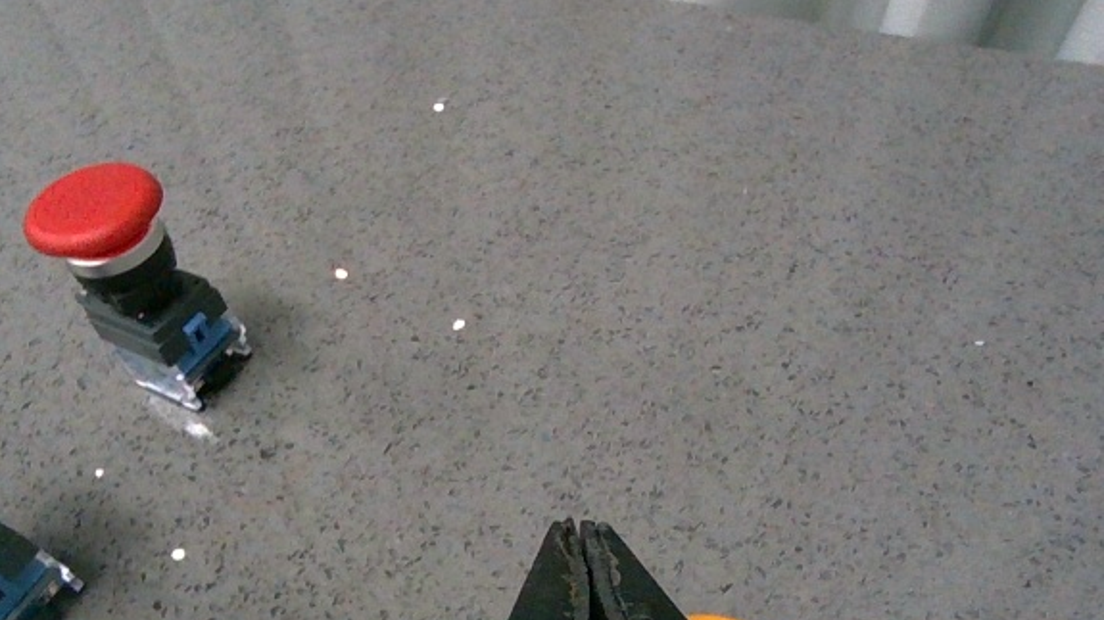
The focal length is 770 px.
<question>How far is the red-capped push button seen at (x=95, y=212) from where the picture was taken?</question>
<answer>Approximately 22.0 cm.</answer>
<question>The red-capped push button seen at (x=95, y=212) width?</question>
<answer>Best guess: 3.7 cm.</answer>
